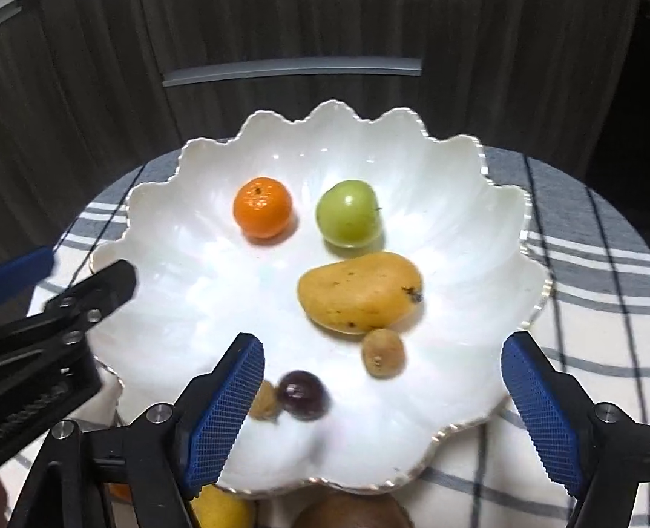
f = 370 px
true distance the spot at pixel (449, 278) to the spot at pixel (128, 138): 98 centimetres
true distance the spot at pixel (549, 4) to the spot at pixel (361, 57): 38 centimetres
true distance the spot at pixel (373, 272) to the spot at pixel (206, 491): 15 centimetres
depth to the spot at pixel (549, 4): 45 centimetres
